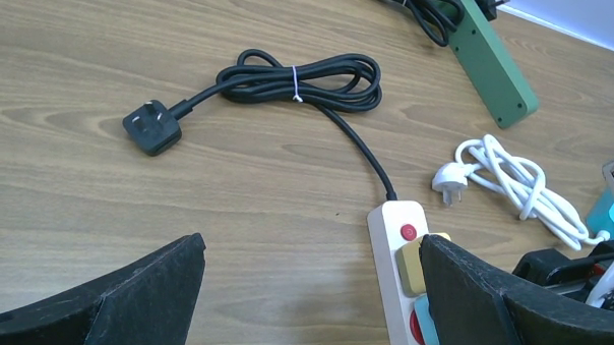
Measure the gap from the fingertips to the plug near (450, 180). Answer in cm.
Answer: 28.2
